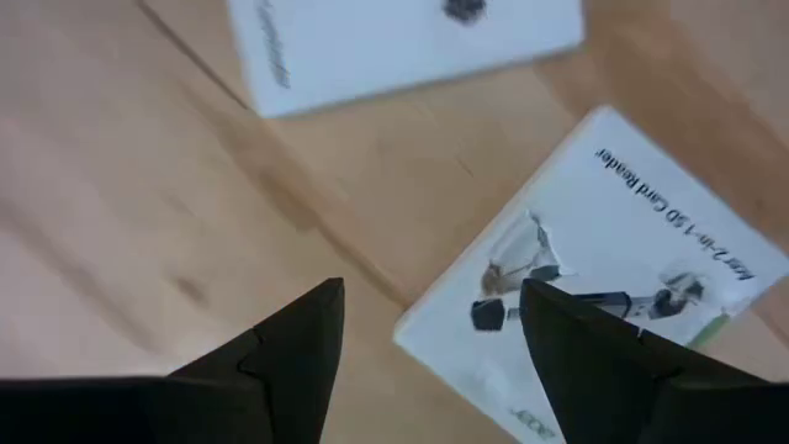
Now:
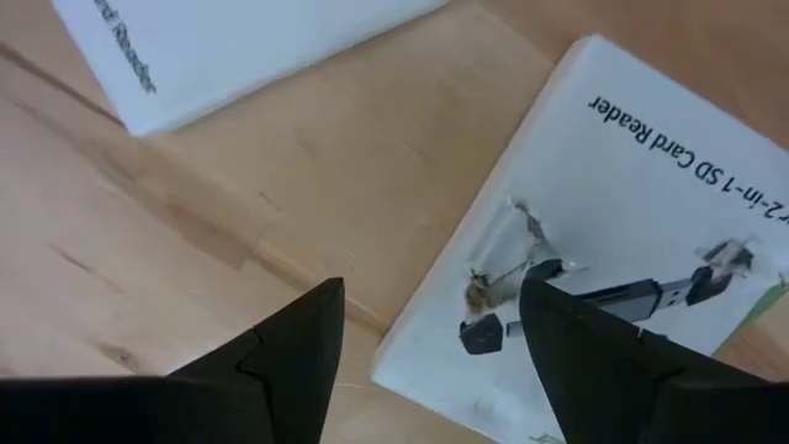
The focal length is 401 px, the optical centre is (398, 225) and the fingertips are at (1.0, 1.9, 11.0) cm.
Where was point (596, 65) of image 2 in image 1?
[605, 128]
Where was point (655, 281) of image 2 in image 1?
[627, 294]
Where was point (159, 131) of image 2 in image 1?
[280, 118]
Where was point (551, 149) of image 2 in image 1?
[564, 182]
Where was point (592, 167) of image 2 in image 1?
[592, 200]
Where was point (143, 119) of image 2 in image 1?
[272, 107]
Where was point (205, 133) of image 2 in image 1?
[307, 126]
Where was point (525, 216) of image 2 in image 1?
[537, 227]
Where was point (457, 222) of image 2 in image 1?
[483, 225]
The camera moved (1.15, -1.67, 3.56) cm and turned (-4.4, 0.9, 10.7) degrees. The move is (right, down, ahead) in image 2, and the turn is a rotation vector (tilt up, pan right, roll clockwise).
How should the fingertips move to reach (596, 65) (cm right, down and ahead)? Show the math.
Same point in image 1: (605, 128)
Lens distortion: small, but there's too little parallax to triangulate reliably
Depth ≈ 9.4 cm
Right of the camera = (x - centre x) · depth / focal length = (596 - 398) · 9.4 / 401 = 4.6 cm
Down from the camera = (y - centre y) · depth / focal length = (65 - 225) · 9.4 / 401 = -3.8 cm
From the fingertips = (right, down, depth) - fingertips = (4.6, -3.8, 9.4) - (1.0, 1.9, 11.0) = (3.6, -5.7, -1.6) cm
Between the fingers? no
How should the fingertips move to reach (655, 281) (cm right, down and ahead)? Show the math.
Same point in image 1: (627, 294)
Lens distortion: small
Corrected for the turn = (627, 294) rotated by (4.4, -0.9, -10.7) degrees = (623, 220)
Shift in y = 220 - 281 = -61 px
Pixels from centre = 220 - 225 = -5 px
Depth = (focal length · move down - pixels from centre · move ahead) / shift = (401 · (-1.67) - (-5) · 3.56) / (-61) = (-669.67 - (-17.8)) / (-61) = -651.87 / (-61) = 10.7 cm
Right of the camera = (x - centre x) · depth / focal length = (655 - 398) · 10.7 / 401 = 6.9 cm
Down from the camera = (y - centre y) · depth / focal length = (281 - 225) · 10.7 / 401 = 1.5 cm
From the fingertips = (right, down, depth) - fingertips = (6.9, 1.5, 10.7) - (1.0, 1.9, 11.0) = (5.9, -0.4, -0.3) cm
Between the fingers? no
